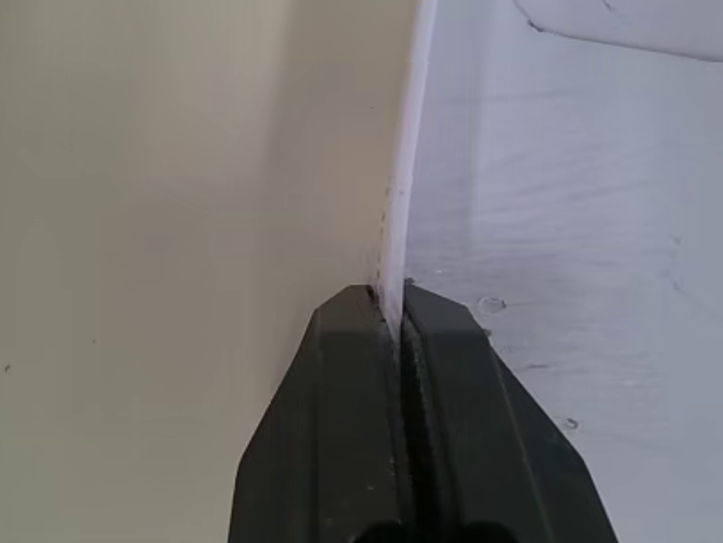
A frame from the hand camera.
The camera sees the point at [695, 353] at a depth of eleven centimetres.
The Euclidean distance from the point at [695, 353] to the point at [184, 396] measures eight centimetres.
Between the point at [180, 349] and the point at [463, 440], the more distant from the lens is the point at [180, 349].
The distance from the camera to the point at [675, 392] is eleven centimetres.
By my estimate, the point at [184, 396] is ten centimetres from the camera.
A straight line from the point at [82, 178] to the point at [180, 349] would be three centimetres long.
A straight line from the point at [463, 440] to the point at [675, 392] would be six centimetres long.
